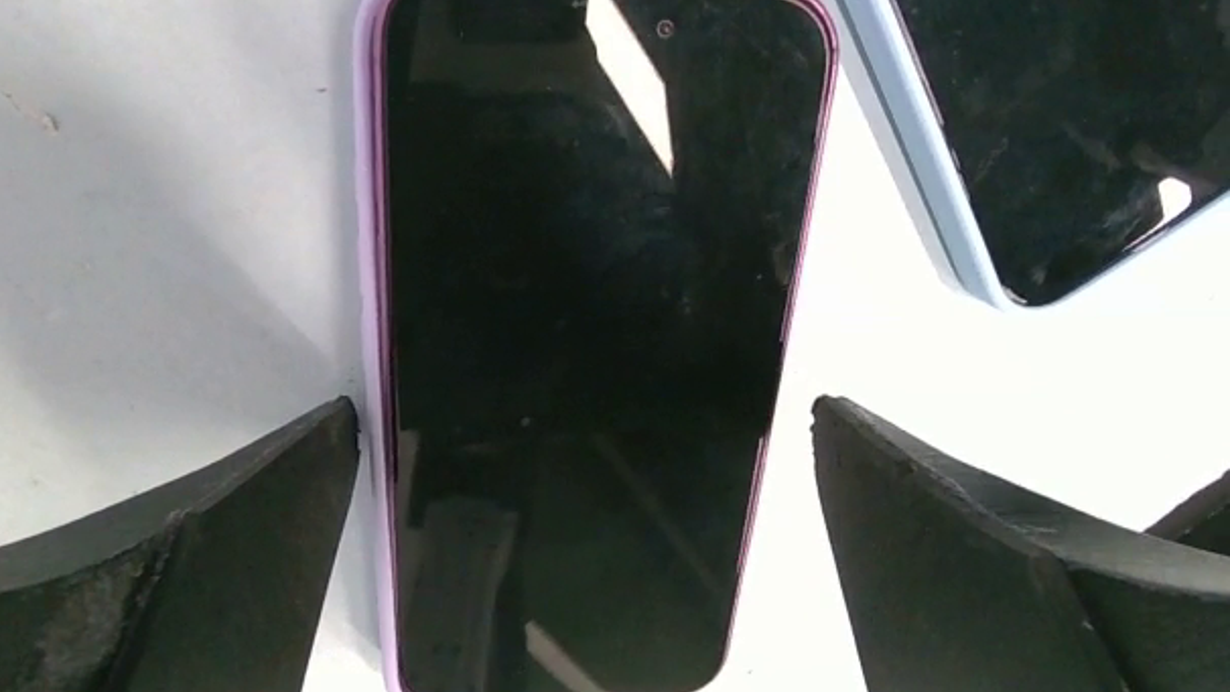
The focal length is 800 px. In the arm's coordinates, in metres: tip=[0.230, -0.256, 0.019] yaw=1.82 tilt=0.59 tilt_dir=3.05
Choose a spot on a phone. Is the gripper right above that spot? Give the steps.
Phone: pixel (591, 139)
Spot straight below the gripper: (577, 416)
Offset right in the image ≈ 0.001 m
Offset up in the image ≈ 0.052 m
Image right, in the arm's axes = (cos(yaw), sin(yaw)) = (cos(1.82), sin(1.82)) = (-0.247, 0.969)
Image up, in the arm's axes = (-sin(yaw), cos(yaw)) = (-0.969, -0.247)
Move = offset right · image right + offset up · image up = 0.001 · (-0.247, 0.969) + 0.052 · (-0.969, -0.247) = (-0.051, -0.012) m
Target = tip + move = (0.230, -0.256) + (-0.051, -0.012) = (0.179, -0.268) m
Length of the move = √((-0.051)² + (-0.012)²) = 0.052 m
Lined up (within 0.02 m)? 0.052 ≥ 0.02, so no
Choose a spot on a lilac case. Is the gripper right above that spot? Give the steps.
Lilac case: pixel (370, 134)
Spot straight below the gripper: (577, 416)
Offset right in the image ≈ -0.034 m
Offset up in the image ≈ 0.052 m
Image right, in the arm's axes = (cos(yaw), sin(yaw)) = (cos(1.82), sin(1.82)) = (-0.247, 0.969)
Image up, in the arm's axes = (-sin(yaw), cos(yaw)) = (-0.969, -0.247)
Move = offset right · image right + offset up · image up = -0.034 · (-0.247, 0.969) + 0.052 · (-0.969, -0.247) = (-0.042, -0.046) m
Target = tip + move = (0.230, -0.256) + (-0.042, -0.046) = (0.188, -0.302) m
Length of the move = √((-0.042)² + (-0.046)²) = 0.062 m
Lined up (within 0.02 m)? 0.062 ≥ 0.02, so no
